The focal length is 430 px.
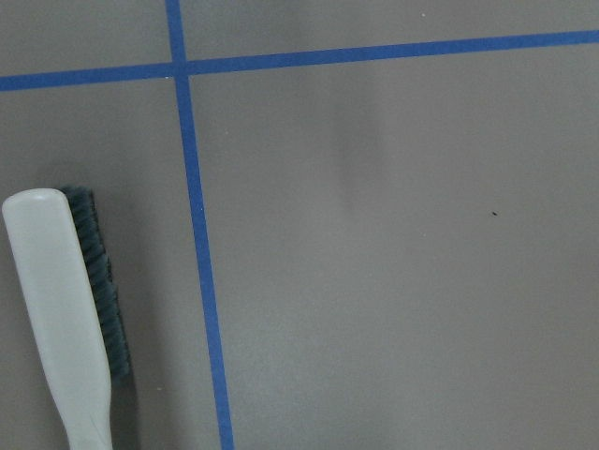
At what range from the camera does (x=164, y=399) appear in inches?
12.92

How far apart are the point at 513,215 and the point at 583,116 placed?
9.9cm

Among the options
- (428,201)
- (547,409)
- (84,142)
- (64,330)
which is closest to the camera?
(64,330)

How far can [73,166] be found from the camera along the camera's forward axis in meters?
0.311

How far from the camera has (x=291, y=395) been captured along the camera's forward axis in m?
0.339

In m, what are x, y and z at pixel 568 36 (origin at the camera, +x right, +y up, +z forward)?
(0.214, 0.150, 0.344)

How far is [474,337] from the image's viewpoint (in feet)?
1.156

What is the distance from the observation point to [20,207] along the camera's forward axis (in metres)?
0.256

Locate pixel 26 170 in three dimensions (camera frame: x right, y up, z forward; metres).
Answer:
(-0.195, 0.038, 0.308)

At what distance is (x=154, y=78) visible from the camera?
1.026 ft

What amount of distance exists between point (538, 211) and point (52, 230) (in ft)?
1.164

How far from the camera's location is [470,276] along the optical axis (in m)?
0.348

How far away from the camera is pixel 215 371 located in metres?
0.331

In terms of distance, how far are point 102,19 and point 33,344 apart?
24.0cm

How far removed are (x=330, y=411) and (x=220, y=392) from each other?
0.088 meters

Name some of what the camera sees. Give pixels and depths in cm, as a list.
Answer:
- brush (65, 309): 26.6 cm

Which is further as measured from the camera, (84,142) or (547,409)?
(547,409)

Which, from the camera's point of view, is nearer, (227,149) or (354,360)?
(227,149)
